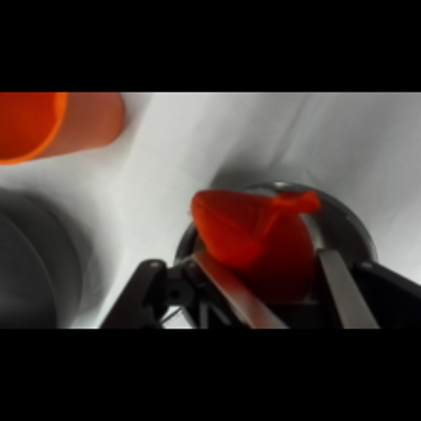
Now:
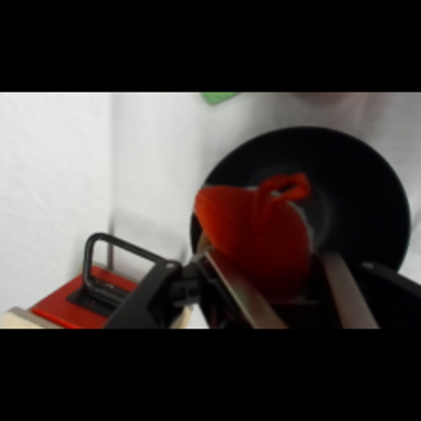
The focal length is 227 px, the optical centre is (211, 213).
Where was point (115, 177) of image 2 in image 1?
out of view
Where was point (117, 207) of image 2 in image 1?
out of view
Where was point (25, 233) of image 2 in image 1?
out of view
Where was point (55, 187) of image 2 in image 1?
out of view
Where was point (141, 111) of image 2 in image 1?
out of view
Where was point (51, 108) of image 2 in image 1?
out of view
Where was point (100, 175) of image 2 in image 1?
out of view
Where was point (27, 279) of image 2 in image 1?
out of view
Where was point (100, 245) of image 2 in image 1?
out of view
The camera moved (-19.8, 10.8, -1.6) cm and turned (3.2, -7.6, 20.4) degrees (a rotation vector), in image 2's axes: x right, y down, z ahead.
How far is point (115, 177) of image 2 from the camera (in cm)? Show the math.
In image 1: out of view, so can't triangulate
Estimated depth ≈ 26.6 cm
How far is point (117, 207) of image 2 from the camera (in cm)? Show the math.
In image 1: out of view, so can't triangulate
Estimated depth ≈ 27.4 cm
